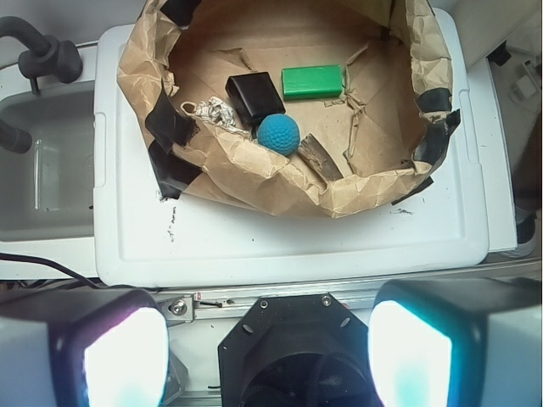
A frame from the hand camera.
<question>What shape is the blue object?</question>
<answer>round, like a ball</answer>
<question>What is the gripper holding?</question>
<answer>nothing</answer>
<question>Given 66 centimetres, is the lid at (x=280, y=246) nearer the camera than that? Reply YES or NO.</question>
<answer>YES.</answer>
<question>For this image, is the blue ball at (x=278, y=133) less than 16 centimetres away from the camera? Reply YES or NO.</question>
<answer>NO.</answer>
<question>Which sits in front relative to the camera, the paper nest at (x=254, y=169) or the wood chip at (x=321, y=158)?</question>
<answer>paper nest</answer>
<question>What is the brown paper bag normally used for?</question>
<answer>carrying or holding things</answer>
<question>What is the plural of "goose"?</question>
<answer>geese</answer>
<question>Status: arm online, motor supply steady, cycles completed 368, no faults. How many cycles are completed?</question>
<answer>368 cycles</answer>
